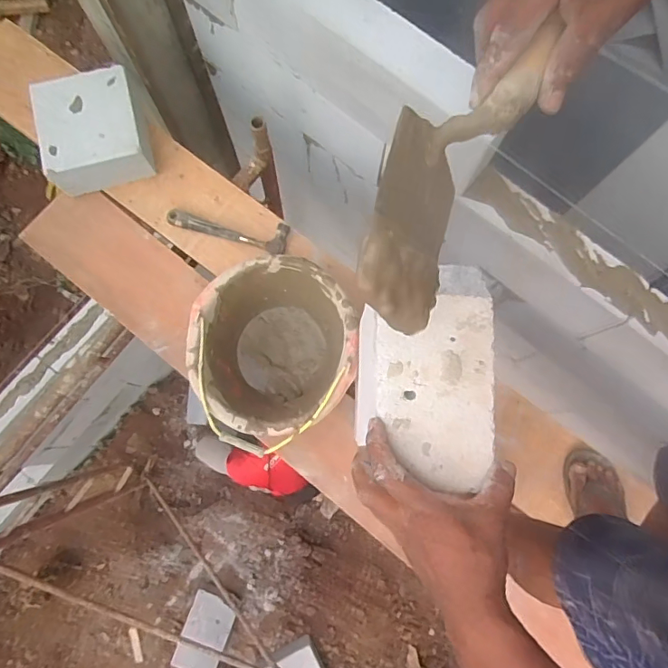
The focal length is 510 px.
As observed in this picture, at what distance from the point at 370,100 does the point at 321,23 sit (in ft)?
0.54

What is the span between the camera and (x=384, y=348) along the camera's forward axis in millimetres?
433

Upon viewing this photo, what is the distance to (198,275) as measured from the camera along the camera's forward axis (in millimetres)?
1090

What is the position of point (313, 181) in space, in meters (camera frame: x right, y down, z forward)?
(-0.063, -0.472, 1.566)

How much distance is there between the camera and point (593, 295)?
103.3 centimetres

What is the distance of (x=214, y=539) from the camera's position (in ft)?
8.70

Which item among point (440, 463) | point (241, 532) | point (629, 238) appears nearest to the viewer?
point (440, 463)

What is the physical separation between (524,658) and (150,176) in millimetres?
1113

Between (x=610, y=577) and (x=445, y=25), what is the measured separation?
61.14 inches

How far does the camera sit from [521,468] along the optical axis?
102.8 centimetres

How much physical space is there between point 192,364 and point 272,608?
2.21 meters

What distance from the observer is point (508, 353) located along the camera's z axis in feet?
5.27

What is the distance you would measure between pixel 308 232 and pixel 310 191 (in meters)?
0.18

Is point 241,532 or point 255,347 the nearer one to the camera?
point 255,347

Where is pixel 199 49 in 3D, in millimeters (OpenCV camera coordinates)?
(-373, -789, 1402)

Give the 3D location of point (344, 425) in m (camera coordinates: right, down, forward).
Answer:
(0.022, 0.195, 1.074)

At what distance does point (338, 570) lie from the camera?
8.852 ft

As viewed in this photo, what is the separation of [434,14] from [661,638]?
163.8cm

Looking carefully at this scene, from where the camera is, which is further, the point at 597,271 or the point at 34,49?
the point at 34,49

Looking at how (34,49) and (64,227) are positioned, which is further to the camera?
(34,49)

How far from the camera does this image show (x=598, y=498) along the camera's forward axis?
94.0 centimetres

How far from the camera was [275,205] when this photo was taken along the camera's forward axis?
1.50m

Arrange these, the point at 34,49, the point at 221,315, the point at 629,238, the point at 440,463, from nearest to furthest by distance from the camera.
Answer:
1. the point at 440,463
2. the point at 221,315
3. the point at 34,49
4. the point at 629,238
